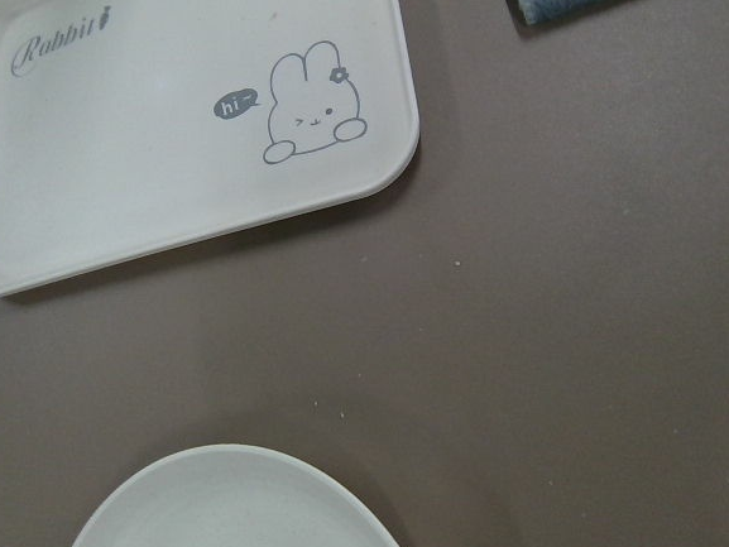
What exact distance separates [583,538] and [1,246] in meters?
0.372

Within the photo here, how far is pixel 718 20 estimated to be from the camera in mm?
253

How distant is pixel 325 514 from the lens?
0.840 ft

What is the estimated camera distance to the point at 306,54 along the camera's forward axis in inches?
12.78

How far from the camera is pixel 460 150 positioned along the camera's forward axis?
28.2 centimetres

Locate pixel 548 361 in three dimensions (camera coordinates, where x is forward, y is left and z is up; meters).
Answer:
(0.247, -0.078, -0.038)

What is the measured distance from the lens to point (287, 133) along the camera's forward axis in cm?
31.7

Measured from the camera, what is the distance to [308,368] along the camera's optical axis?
0.285 m

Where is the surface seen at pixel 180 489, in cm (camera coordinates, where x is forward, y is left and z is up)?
(27.6, 8.7, -10.2)

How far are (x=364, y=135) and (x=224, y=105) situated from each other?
0.302 feet

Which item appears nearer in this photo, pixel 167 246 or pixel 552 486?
pixel 552 486

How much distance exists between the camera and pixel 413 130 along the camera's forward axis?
0.934ft

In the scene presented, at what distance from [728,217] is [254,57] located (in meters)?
0.255

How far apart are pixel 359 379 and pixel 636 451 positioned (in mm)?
121

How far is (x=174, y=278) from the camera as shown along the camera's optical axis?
12.81 inches

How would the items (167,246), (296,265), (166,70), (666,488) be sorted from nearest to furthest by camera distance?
(666,488), (296,265), (167,246), (166,70)

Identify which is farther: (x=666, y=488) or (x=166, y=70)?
(x=166, y=70)

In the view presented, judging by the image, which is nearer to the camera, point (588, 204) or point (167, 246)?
point (588, 204)

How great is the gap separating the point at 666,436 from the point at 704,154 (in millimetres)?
117

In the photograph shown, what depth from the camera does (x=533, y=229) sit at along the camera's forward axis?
0.261 metres

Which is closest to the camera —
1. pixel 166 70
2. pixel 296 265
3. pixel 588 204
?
pixel 588 204

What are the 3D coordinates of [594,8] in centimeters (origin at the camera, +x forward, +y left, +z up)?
(27.3, -10.8, 12.4)

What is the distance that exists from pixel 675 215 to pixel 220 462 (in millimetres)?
226
